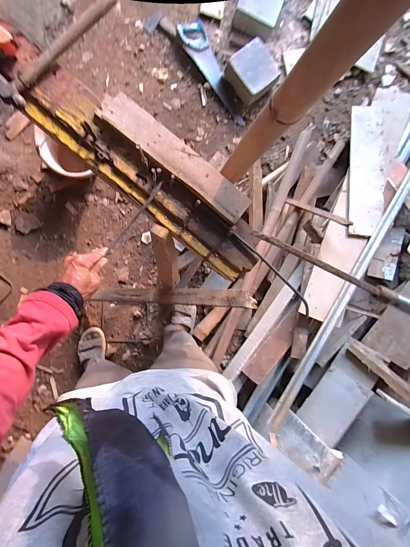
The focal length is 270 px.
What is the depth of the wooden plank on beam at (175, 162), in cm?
51.1
